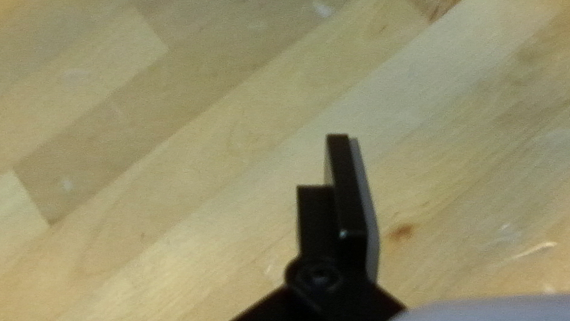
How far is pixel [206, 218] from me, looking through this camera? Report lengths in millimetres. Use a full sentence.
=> Looking through the camera, pixel [206, 218] is about 230 mm away.
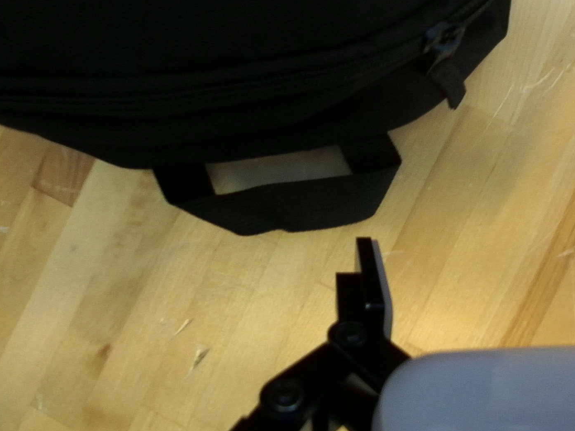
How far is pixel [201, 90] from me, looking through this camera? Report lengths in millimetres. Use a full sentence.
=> Looking through the camera, pixel [201, 90] is about 149 mm away.
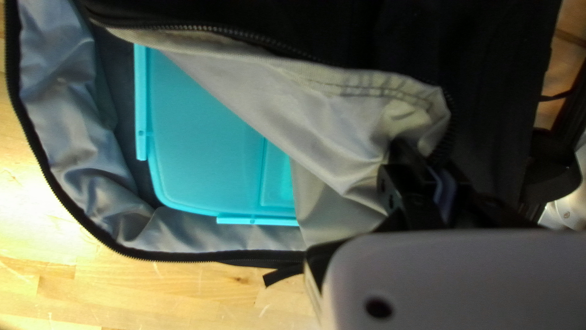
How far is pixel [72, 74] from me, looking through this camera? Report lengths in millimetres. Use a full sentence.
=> Looking through the camera, pixel [72, 74] is about 220 mm away.
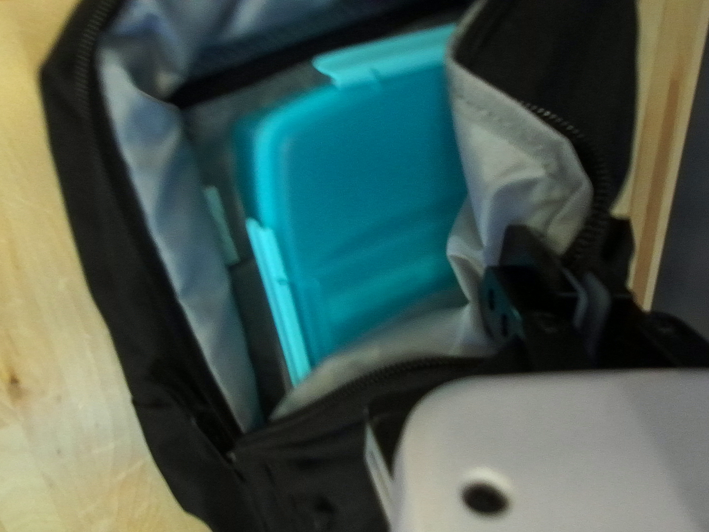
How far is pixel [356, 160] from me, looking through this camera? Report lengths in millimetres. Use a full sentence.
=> Looking through the camera, pixel [356, 160] is about 227 mm away.
